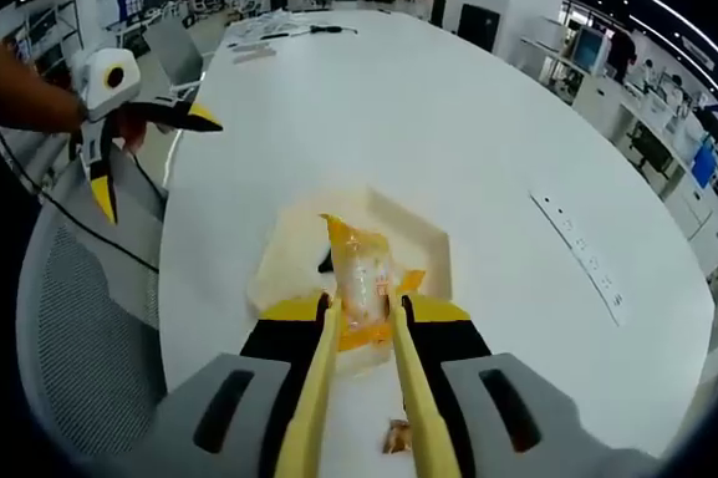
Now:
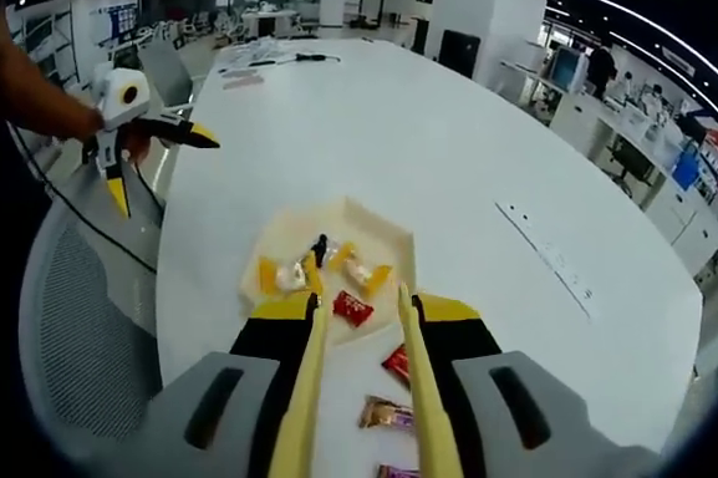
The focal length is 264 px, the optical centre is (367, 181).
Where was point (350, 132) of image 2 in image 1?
[369, 109]
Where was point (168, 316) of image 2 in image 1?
[172, 321]
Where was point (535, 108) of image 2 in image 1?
[556, 88]
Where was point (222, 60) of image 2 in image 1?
[231, 34]
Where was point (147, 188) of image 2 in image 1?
[147, 179]
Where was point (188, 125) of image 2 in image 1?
[185, 106]
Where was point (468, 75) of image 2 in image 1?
[489, 50]
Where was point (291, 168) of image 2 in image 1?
[305, 150]
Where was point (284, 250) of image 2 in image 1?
[298, 244]
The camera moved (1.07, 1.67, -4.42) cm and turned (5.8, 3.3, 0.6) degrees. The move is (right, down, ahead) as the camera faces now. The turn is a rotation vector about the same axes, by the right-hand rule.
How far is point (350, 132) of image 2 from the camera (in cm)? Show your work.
Match in image 1: (369, 109)
Lens distortion: small
With the camera's turn undone = (369, 109) rotated by (-5.8, -3.3, -0.6) degrees = (353, 137)
Shift in y = 137 − 132 = 5 px, too small to triangulate
Depth ≈ 60.3 cm
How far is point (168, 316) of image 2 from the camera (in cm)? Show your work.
Match in image 1: (172, 321)
Lens distortion: too large to triangulate
Depth ≈ 22.4 cm
